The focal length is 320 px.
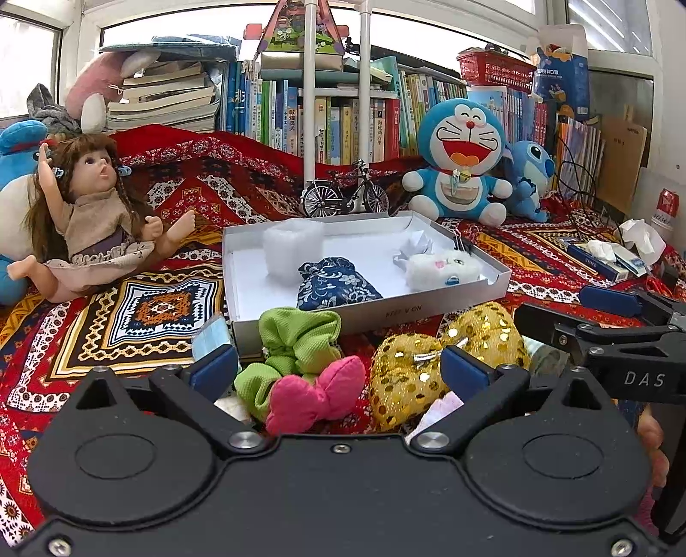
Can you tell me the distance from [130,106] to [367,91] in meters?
0.425

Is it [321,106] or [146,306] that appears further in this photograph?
[321,106]

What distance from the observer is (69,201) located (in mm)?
295

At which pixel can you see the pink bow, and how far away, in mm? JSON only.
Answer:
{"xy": [315, 396], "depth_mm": 175}

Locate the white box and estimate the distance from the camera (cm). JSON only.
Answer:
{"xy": [429, 311], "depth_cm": 29.9}

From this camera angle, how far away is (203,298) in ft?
1.030

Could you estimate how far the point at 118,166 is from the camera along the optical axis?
1.220ft

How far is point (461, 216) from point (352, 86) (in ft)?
1.099

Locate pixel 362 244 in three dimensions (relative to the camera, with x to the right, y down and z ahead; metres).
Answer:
(0.031, -0.038, 0.453)

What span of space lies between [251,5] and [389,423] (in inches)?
33.92

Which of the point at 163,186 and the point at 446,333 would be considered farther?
the point at 163,186

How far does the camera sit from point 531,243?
499 millimetres

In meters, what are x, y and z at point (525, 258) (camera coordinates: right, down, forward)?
(0.291, -0.020, 0.448)

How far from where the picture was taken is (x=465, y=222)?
1.949 ft

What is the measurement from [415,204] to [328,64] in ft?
1.061

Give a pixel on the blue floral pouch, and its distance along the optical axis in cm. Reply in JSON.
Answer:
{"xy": [335, 285], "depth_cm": 29.2}

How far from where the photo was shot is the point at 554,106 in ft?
2.259

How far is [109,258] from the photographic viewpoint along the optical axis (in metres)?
0.306

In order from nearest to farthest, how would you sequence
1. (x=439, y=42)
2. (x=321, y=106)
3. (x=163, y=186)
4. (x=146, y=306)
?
(x=146, y=306) < (x=163, y=186) < (x=321, y=106) < (x=439, y=42)

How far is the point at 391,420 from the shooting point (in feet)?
0.589
